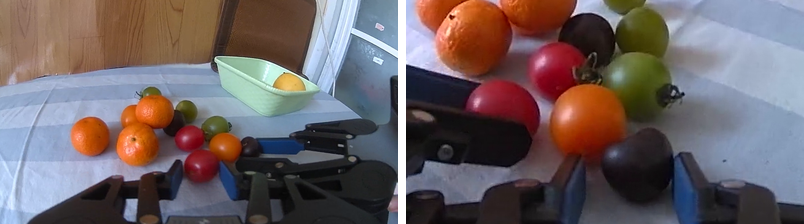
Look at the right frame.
1. Planning a pinch grasp on the dark purple tomato near 637,163: how wide is it, in millimeters?
Roughly 25 mm
2. How far is the dark purple tomato near 637,163 from me, looking through this camera, in millimeters?
Roughly 148 mm
3. What depth does the camera see the orange tomato near 587,120 at, in millimeters?
Roughly 165 mm
